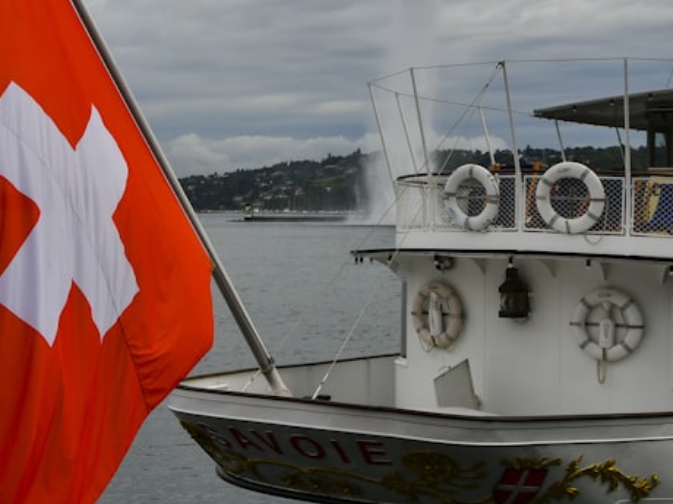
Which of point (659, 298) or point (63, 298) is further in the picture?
point (659, 298)

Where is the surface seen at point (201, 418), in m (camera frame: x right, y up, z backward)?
(-1.25, -1.54, -11.78)

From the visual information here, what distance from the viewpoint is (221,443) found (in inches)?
473

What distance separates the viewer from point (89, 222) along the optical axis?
319 inches

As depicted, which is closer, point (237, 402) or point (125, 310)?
point (125, 310)

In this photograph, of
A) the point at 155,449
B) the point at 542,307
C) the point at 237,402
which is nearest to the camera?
the point at 237,402

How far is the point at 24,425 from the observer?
24.2 feet

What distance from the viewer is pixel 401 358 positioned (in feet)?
50.1

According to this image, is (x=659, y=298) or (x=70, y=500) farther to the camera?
(x=659, y=298)

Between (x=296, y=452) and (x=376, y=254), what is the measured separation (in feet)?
11.1

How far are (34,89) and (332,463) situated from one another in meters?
4.99

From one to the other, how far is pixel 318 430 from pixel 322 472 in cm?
67

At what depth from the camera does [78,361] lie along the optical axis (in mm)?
7748

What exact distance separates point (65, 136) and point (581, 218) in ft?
21.0

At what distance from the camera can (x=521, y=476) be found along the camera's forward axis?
1165 centimetres

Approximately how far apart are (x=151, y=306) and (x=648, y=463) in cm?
590

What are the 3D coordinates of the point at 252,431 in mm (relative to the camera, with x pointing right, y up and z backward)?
(-768, -1634, -11607)

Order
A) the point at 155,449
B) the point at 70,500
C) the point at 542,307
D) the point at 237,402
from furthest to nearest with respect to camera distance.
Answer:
the point at 155,449 > the point at 542,307 > the point at 237,402 > the point at 70,500

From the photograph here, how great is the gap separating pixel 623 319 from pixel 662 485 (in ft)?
5.90

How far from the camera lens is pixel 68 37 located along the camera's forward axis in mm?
8343

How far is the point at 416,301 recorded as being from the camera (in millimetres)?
14653

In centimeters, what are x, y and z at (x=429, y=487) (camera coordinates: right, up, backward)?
(82, -210, -1161)

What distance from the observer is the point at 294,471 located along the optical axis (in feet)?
39.2
